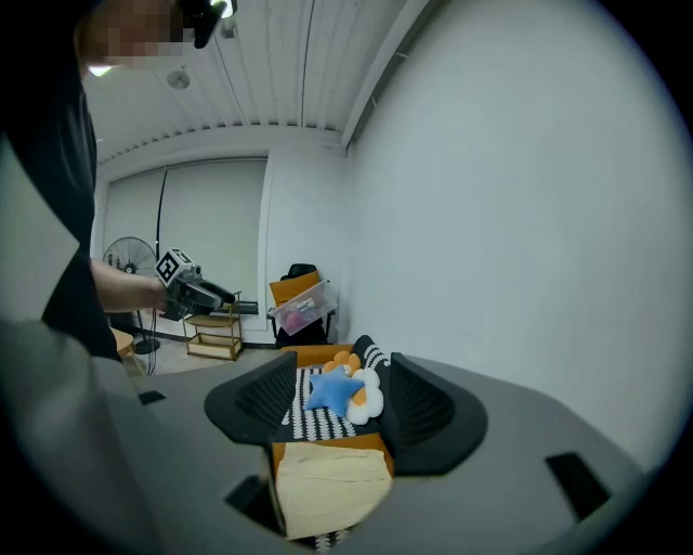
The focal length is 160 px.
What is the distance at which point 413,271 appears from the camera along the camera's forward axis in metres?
0.80

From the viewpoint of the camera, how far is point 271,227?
1.82 metres

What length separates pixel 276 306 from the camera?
5.328ft

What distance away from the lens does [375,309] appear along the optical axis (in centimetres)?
119.7

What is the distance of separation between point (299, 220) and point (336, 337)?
1531mm

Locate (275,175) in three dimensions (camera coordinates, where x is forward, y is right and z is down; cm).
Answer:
(174.8, -88.3, -123.1)

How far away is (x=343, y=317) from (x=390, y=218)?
1340 mm

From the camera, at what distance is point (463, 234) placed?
0.50 meters

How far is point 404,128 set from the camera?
0.81 meters

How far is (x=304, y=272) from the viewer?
1.87 metres

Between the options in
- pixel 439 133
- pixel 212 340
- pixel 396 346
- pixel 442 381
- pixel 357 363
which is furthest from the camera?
pixel 212 340

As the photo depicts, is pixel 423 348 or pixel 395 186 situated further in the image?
pixel 395 186

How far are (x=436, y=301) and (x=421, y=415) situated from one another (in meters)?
0.66

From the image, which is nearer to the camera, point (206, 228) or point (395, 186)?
point (395, 186)

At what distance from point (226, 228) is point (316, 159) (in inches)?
57.19

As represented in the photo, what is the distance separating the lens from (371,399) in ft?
2.46

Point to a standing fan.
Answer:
(130, 258)

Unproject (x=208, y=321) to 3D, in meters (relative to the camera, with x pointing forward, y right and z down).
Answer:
(1.554, -1.643, 0.562)
